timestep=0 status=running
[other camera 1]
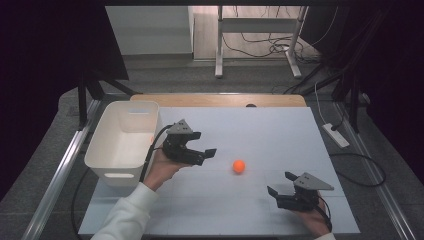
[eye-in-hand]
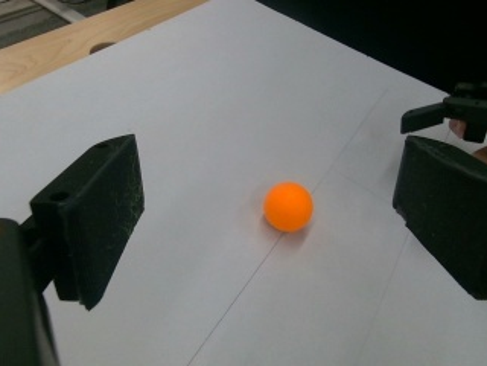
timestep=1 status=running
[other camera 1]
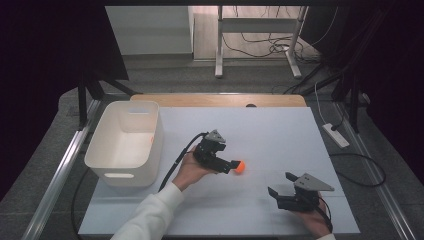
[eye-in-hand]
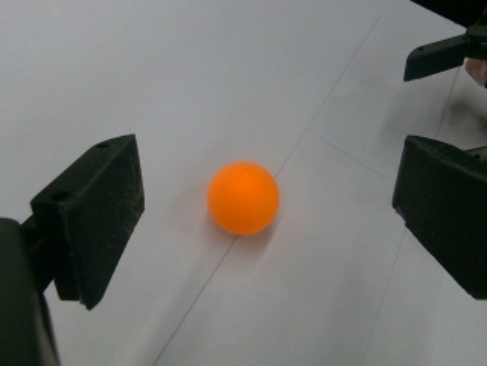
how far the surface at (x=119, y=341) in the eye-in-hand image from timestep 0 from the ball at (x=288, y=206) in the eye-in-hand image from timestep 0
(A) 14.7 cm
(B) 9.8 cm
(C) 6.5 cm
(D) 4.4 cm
A

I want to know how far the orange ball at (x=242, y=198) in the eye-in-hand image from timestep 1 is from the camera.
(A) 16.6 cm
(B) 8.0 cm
A

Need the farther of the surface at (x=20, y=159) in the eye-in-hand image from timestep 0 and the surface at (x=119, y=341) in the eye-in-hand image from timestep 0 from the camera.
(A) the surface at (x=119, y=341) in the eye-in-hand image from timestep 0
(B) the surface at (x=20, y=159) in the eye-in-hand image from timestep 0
B

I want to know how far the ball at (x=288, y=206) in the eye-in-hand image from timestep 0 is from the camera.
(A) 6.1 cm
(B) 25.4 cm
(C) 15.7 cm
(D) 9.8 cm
B

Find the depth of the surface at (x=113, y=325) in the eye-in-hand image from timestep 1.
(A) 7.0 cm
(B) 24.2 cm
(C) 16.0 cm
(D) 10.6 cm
C

